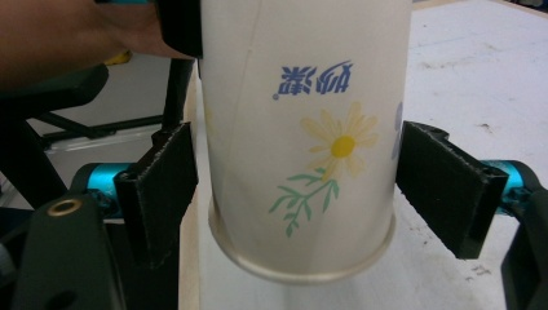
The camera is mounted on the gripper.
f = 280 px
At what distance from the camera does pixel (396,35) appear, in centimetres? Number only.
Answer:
7.1
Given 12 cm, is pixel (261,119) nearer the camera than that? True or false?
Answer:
True.
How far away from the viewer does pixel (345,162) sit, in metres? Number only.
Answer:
0.079
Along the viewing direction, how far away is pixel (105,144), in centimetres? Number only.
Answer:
138.0
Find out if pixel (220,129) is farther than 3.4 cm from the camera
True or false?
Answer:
True.
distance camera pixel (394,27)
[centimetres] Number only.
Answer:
7.0
